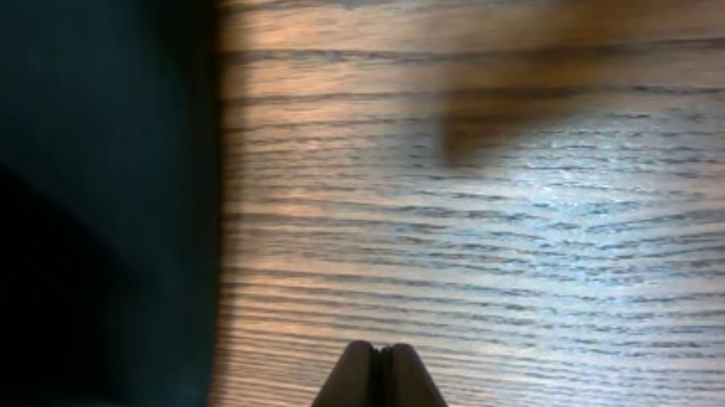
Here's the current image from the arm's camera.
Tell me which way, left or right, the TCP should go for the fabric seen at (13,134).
Left

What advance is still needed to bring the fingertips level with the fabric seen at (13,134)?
1.7 in

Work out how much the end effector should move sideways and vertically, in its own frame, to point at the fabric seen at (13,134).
3.1 in left, 1.0 in up

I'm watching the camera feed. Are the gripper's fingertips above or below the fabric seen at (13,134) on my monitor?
Below

